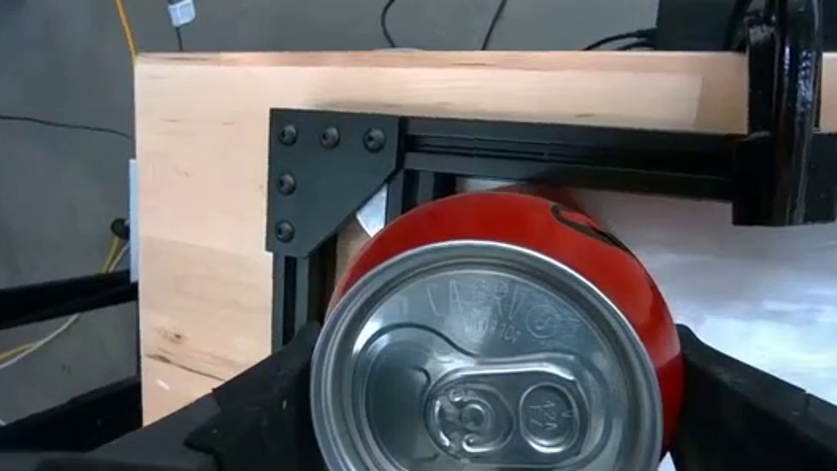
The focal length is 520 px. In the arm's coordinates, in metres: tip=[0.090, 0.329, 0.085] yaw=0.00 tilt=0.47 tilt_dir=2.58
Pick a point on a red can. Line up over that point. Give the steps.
Red can: at (496, 389)
Where the gripper would land: (499, 354)
Gap right in the picture ~ 0.008 m
Gap up in the picture ~ 0.002 m
Picture right, in the arm's axes = (cos(yaw), sin(yaw)) = (cos(0.00), sin(0.00)) = (1.000, 0.000)
Picture up, in the arm's axes = (-sin(yaw), cos(yaw)) = (0.000, 1.000)
Move = gap right * picture right + gap up * picture up = 0.008 * (1.000, 0.000) + 0.002 * (0.000, 1.000) = (0.008, 0.002) m
Target = tip + move = (0.090, 0.329) + (0.008, 0.002) = (0.098, 0.331) m
Length of the move = sqrt(0.008**2 + 0.002**2) = 0.008 m
Lined up before moving (within 0.02 m)? 0.008 < 0.02, so yes
